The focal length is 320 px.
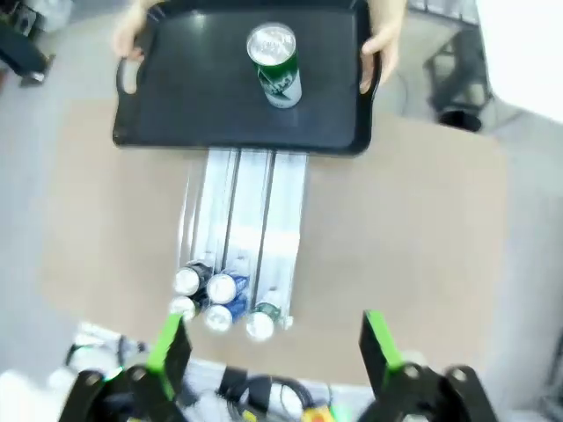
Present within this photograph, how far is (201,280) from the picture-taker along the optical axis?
1.845 feet

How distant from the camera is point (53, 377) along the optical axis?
1.988 feet

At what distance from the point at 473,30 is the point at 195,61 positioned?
131.1 centimetres

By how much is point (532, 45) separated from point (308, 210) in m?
0.845

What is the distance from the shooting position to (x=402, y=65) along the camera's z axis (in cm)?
154.7

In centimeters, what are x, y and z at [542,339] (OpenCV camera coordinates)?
(157.7, 73.4, 138.1)

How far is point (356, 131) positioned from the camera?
0.510m

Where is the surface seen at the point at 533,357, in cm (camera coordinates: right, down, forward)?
(152.2, 83.9, 137.9)

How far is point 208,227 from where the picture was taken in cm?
67.1

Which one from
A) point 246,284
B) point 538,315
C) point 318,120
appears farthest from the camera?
point 538,315

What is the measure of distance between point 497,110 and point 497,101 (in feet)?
0.191

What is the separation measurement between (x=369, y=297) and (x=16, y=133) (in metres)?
2.593

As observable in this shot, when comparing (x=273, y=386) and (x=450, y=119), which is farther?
(x=450, y=119)

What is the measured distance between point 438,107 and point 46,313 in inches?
106.95

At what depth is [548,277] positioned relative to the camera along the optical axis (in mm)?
1407

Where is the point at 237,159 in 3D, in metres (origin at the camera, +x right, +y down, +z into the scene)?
(-0.095, -0.127, 0.671)

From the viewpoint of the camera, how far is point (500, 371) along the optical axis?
1.402m

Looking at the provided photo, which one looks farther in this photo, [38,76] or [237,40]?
[38,76]

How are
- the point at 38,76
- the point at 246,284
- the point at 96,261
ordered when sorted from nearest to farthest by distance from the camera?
the point at 246,284 < the point at 96,261 < the point at 38,76

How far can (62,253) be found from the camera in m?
0.720

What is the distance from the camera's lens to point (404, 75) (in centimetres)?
154.4

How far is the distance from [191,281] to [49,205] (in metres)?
0.541

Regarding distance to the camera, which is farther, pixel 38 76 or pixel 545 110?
pixel 38 76
